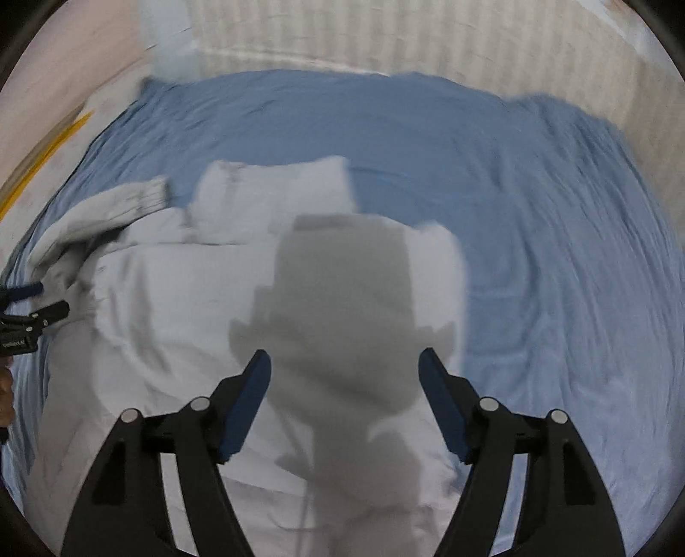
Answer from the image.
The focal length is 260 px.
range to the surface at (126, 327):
8.7 inches
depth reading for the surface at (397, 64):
26.4 inches
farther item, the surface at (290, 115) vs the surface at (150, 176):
the surface at (290, 115)
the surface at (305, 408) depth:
7.5 inches
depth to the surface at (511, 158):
16.5 inches
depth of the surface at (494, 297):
10.7 inches
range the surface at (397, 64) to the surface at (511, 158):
23.3 inches
